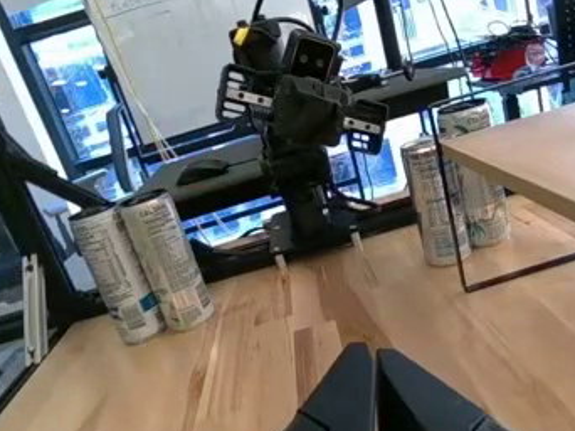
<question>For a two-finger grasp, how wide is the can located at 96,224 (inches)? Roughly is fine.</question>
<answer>2in</answer>
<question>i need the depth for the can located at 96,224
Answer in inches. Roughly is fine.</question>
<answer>23in</answer>
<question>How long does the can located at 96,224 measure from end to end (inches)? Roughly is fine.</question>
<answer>6in</answer>
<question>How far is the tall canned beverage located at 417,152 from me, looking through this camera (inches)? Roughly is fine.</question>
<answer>22in</answer>
